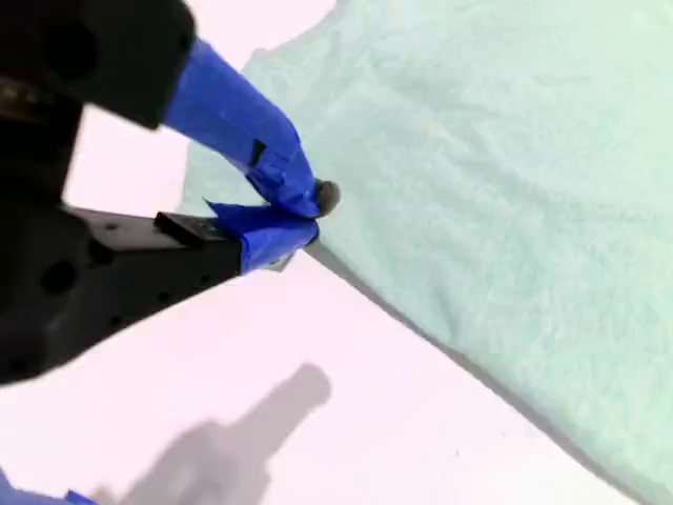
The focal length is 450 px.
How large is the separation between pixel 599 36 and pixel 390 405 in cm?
19.0

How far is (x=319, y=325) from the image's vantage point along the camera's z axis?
0.178m

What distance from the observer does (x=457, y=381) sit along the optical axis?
14.9 cm

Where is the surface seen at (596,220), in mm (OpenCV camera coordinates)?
(85, -9, 165)

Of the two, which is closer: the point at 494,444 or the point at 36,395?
the point at 494,444

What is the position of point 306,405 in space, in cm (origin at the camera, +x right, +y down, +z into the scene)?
(-1.9, 6.3, 15.9)

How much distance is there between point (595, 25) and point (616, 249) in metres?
0.116

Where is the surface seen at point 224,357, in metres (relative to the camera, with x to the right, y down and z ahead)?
(-0.054, 0.050, 0.181)

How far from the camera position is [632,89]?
18.9 cm

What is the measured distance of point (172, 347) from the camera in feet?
0.624

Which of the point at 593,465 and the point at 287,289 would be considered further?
the point at 287,289

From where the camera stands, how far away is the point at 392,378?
0.512 ft

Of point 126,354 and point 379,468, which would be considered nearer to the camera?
point 379,468

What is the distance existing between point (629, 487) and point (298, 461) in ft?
0.310

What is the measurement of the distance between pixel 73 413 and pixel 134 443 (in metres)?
0.035

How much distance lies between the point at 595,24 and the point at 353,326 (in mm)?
178

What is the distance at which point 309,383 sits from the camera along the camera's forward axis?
164 mm

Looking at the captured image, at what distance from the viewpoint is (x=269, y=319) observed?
186mm

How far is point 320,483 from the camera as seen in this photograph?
142mm

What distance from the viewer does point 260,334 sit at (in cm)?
18.3
